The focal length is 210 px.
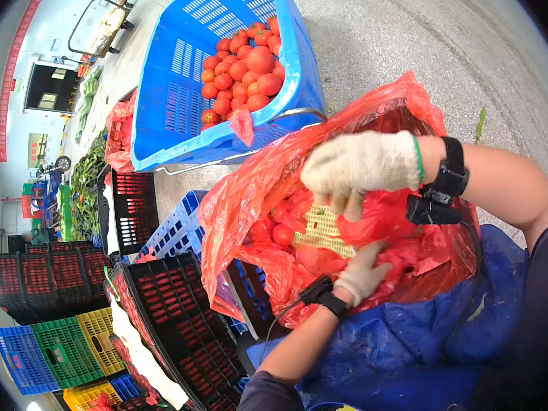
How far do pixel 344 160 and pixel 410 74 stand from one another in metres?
0.214

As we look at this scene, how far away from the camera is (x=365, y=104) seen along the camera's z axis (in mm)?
309

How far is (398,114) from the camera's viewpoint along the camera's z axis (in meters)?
0.277

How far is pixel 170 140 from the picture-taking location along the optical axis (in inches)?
21.36

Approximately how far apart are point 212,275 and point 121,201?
0.775m

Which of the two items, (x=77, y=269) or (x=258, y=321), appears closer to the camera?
(x=258, y=321)

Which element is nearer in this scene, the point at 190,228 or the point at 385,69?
the point at 385,69

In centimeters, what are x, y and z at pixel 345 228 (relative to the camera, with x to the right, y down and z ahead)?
(15.0, 4.8, 42.1)

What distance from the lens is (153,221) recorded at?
0.976 meters

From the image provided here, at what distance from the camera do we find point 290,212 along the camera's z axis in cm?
50.9

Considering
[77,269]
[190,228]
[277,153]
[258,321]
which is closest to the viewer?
[277,153]

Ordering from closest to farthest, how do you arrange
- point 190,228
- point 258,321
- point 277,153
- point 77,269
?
1. point 277,153
2. point 258,321
3. point 190,228
4. point 77,269

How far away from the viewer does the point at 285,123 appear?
342mm

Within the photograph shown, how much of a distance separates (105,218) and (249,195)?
1.102 m

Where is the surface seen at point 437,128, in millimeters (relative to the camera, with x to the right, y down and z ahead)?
(245, -113, 228)

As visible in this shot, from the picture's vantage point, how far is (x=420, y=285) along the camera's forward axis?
12.18 inches

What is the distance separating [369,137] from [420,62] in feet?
1.829

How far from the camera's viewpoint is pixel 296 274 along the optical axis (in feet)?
1.566

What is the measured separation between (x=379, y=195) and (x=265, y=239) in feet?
1.021

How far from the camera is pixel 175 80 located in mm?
554

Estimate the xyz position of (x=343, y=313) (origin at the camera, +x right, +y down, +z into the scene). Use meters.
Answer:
(0.119, 0.185, 0.311)

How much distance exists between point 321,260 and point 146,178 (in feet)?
3.272
